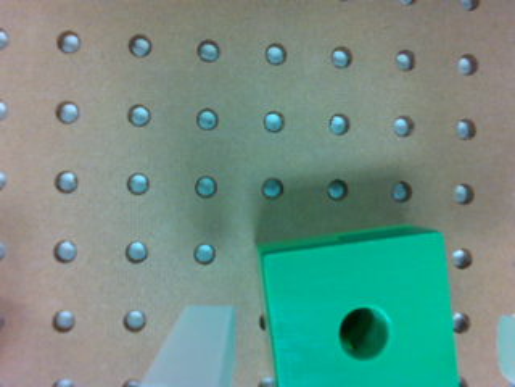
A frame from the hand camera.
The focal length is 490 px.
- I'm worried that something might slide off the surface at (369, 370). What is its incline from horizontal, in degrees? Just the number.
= 1
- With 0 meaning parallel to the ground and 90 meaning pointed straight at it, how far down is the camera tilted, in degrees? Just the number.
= 84
